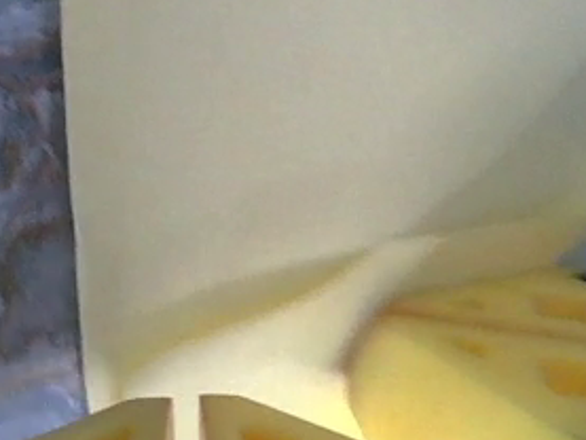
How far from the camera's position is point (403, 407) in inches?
4.84

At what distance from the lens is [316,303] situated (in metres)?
0.120

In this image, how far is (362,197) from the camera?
114mm

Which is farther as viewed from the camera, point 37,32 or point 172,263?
point 172,263

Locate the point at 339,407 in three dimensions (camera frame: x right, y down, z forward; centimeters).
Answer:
(0.7, 2.9, 13.4)

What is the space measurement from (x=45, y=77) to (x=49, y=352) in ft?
0.115

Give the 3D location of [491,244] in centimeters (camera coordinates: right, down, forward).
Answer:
(3.1, 0.3, 13.7)

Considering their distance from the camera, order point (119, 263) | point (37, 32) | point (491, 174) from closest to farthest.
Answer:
point (37, 32) < point (119, 263) < point (491, 174)

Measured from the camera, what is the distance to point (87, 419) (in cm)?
8.3

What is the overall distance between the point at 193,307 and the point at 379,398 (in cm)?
3.5

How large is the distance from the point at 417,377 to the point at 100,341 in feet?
0.148

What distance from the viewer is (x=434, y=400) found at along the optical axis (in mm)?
118

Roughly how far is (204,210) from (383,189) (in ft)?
0.093

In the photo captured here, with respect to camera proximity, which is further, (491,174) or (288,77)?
(491,174)

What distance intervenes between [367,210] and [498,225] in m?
0.030

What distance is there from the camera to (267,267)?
11.0 centimetres

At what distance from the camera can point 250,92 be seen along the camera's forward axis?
9.4 cm

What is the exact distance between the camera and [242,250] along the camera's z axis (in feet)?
0.347

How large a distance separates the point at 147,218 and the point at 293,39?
0.026 meters

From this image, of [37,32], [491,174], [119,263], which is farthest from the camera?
[491,174]

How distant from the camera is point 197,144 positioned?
0.093 m

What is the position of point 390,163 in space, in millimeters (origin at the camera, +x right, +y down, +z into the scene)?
(13, -8, 114)
